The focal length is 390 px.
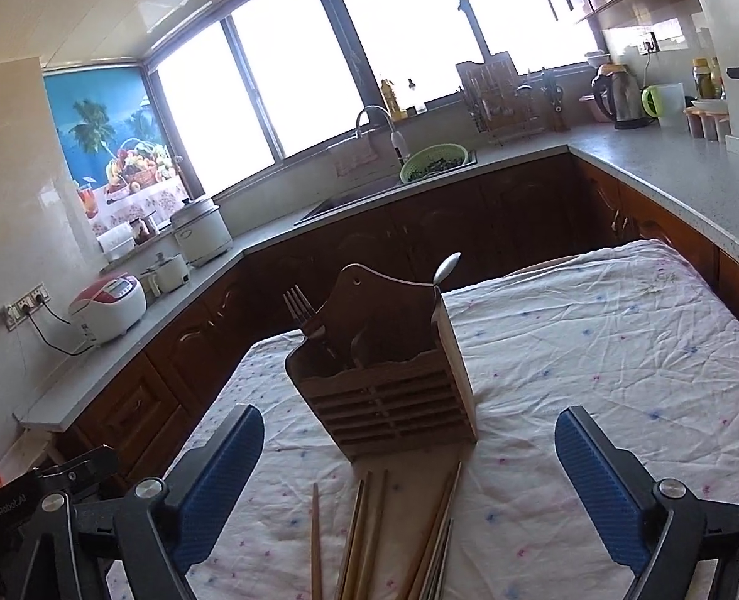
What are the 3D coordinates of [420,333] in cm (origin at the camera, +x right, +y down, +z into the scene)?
(4.7, 3.1, 36.2)

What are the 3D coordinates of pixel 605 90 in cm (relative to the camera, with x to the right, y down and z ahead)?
(85.5, -78.7, 108.6)

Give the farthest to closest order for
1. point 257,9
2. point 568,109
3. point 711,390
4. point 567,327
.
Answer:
point 257,9 → point 568,109 → point 567,327 → point 711,390

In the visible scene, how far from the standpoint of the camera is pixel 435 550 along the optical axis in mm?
258

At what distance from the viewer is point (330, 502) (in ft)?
1.152

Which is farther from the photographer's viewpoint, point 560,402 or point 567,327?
point 567,327

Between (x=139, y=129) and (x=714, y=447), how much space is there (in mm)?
2786

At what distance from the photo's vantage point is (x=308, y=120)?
2098 millimetres

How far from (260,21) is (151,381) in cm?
207.9

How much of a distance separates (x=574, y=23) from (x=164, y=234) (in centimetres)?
225.5

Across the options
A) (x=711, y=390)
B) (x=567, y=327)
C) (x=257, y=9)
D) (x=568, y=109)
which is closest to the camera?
(x=711, y=390)

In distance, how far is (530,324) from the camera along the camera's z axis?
0.475 metres

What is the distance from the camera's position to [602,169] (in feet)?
2.808

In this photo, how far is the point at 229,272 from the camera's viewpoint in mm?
1591

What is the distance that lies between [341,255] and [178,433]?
0.945m

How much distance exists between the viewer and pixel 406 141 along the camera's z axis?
1.799 meters

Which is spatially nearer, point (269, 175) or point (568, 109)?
point (568, 109)

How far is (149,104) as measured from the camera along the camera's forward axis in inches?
81.70

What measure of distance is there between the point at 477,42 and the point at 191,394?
2101 millimetres

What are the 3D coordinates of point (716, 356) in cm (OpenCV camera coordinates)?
(34.9, 5.9, 27.2)

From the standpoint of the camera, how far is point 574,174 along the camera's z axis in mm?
1202

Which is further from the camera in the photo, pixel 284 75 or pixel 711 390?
pixel 284 75

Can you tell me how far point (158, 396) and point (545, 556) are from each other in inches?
48.42
